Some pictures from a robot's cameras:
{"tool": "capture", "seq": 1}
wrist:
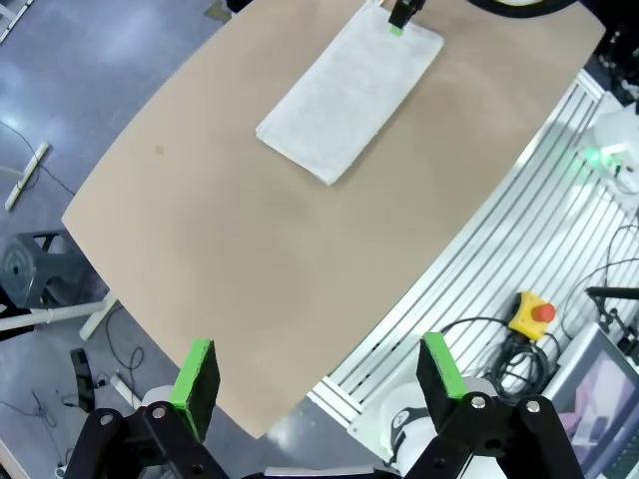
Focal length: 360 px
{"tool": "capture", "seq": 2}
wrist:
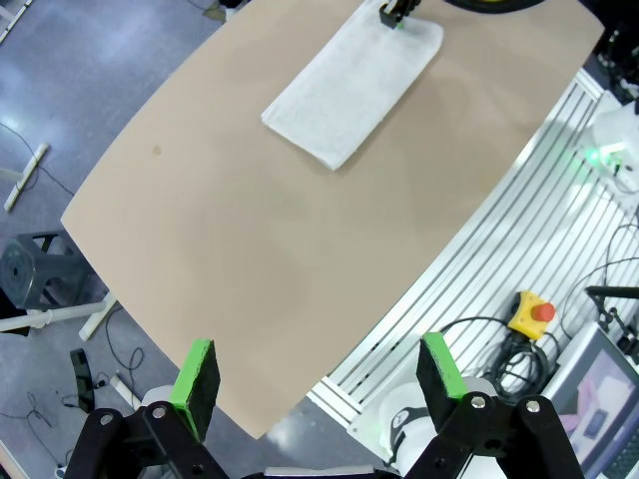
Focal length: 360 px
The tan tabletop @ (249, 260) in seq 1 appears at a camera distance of 594 mm.
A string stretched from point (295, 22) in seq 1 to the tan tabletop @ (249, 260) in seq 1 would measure 463 mm.
